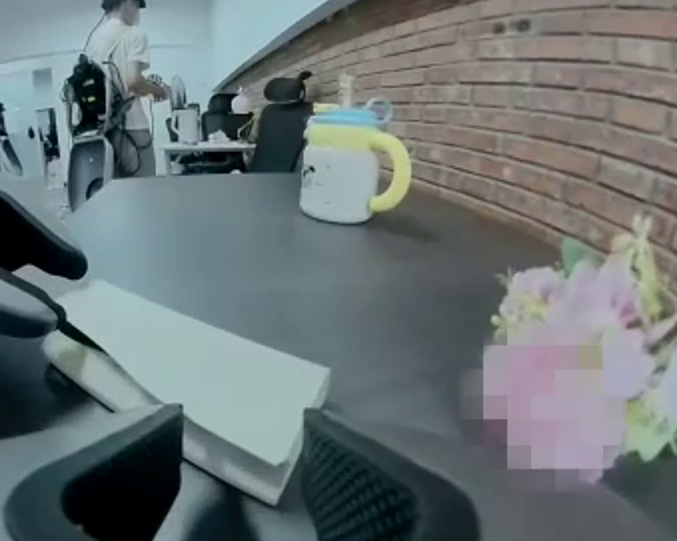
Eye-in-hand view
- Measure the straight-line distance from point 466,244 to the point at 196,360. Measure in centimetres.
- Approx. 41.6 cm
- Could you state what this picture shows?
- The picture shows a gripper's view of a dark tabletop with a mug, flowers and a pale rectangular object in an office-like room.
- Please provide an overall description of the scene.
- A dark table stands beside a brick wall, holding a pale, flat rectangular object, a white mug with a yellow handle, and pink and purple flowers that are partly pixelated. Black gripper parts are visible in the foreground. In the background, a person in a light shirt stands near office chairs and a white table.
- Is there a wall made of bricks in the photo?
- Yes, there is.
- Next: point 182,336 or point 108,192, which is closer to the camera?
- Point 182,336
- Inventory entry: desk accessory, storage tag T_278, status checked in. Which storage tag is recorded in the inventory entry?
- T_278
